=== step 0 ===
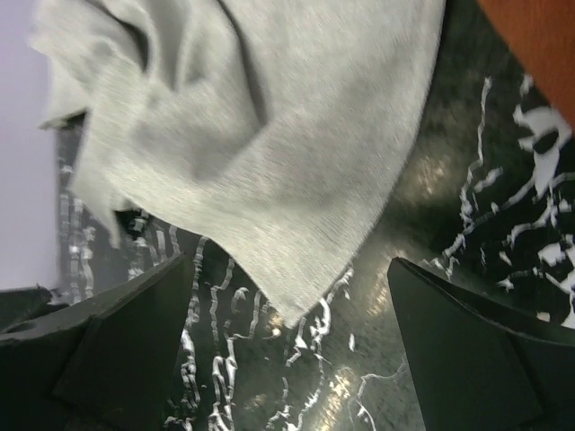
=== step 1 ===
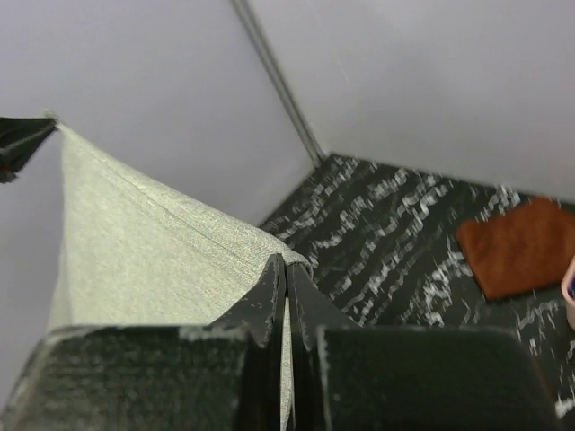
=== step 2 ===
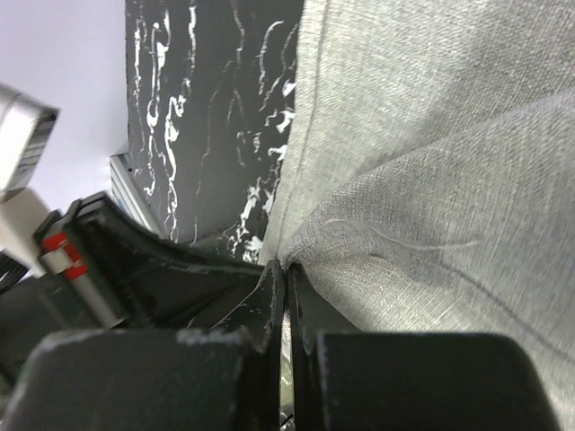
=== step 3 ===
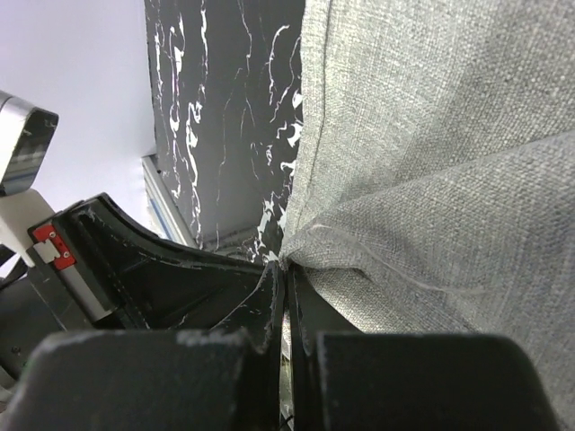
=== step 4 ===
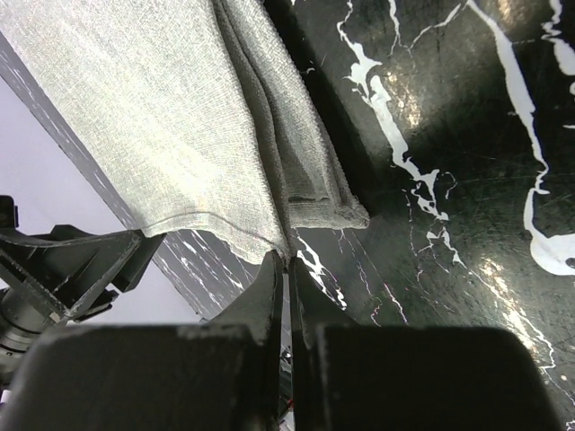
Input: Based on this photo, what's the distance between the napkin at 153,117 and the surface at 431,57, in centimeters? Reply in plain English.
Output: About 17.5 cm, straight-line.
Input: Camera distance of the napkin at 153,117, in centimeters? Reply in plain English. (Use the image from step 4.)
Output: It's about 21.1 cm away.
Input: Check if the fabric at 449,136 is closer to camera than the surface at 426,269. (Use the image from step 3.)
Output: Yes
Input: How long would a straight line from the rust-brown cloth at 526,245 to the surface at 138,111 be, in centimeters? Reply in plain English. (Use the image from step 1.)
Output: Just about 79.2 cm.
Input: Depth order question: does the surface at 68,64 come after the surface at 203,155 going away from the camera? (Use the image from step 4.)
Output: Yes
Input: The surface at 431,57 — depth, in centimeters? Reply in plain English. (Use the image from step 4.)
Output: Close to 8.4 cm.
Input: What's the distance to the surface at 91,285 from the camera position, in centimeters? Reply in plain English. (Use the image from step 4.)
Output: Its depth is about 29.7 cm.
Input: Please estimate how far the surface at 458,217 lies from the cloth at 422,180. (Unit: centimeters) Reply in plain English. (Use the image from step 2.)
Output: Best guess: 1.7 cm.
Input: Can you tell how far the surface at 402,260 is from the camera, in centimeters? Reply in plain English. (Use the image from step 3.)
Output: 13.0 cm, roughly.
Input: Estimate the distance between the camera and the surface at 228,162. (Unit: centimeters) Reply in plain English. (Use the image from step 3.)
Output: Estimated at 24.8 cm.
